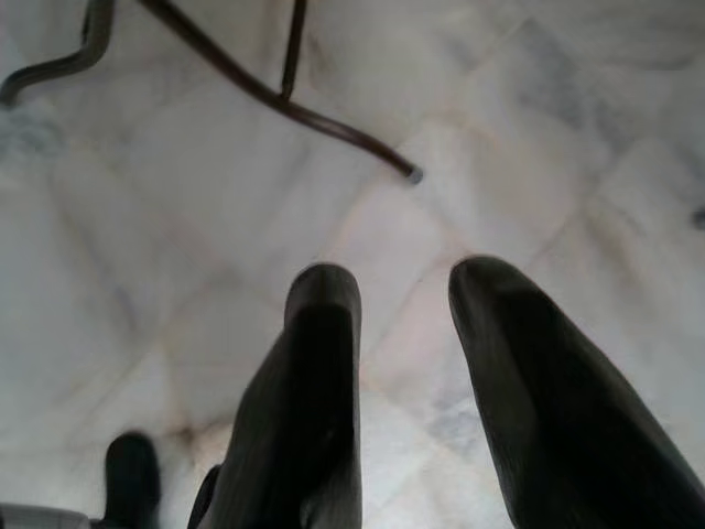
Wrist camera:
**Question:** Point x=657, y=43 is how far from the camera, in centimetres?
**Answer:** Looking through the camera, point x=657, y=43 is about 85.0 cm away.

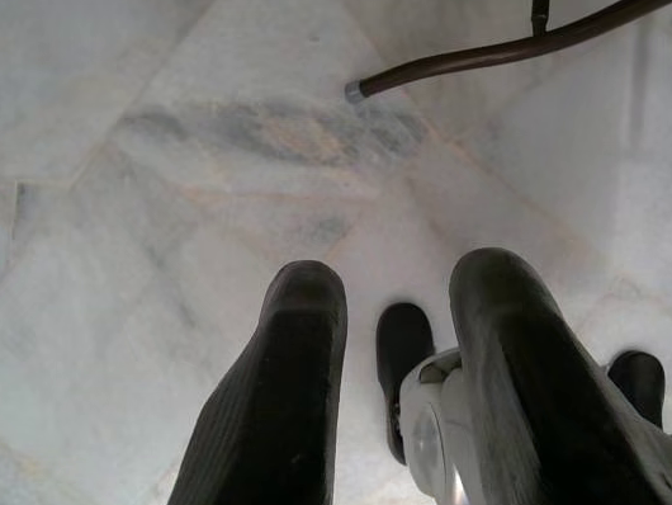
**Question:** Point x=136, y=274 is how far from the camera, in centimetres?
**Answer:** Looking through the camera, point x=136, y=274 is about 67.6 cm away.

